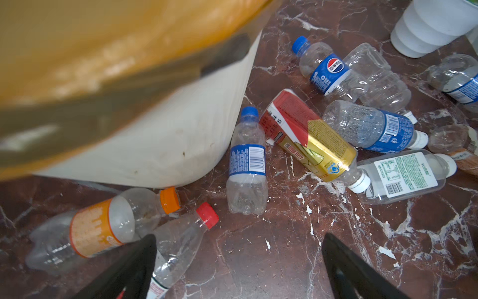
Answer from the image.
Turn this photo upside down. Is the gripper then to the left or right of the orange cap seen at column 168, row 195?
left
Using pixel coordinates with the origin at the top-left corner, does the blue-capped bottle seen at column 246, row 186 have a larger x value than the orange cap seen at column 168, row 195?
yes
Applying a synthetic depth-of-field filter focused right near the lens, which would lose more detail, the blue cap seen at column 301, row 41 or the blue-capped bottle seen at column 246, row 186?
the blue cap
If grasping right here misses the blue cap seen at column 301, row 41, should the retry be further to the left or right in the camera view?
right
